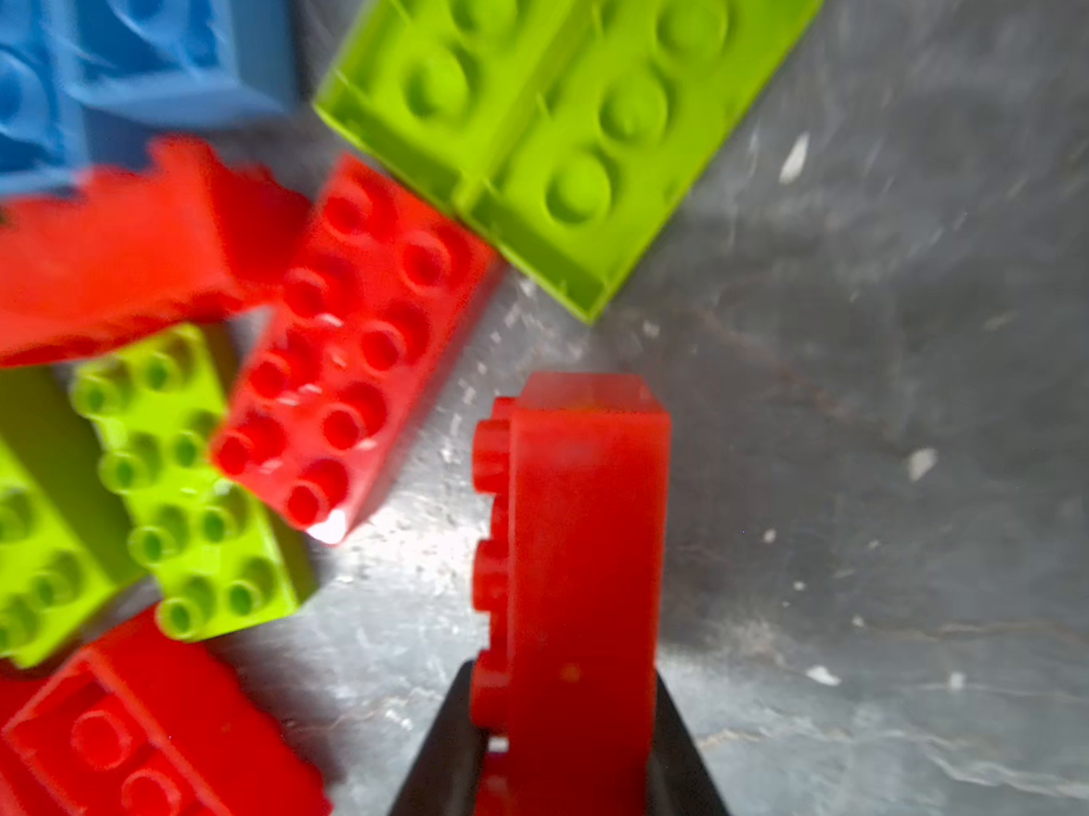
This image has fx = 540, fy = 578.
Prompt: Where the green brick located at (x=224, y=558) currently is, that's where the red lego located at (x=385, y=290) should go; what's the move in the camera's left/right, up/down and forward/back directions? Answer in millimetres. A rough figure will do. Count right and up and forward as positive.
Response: [-43, -53, 22]

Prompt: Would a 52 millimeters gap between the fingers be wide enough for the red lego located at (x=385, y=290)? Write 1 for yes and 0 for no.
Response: 1

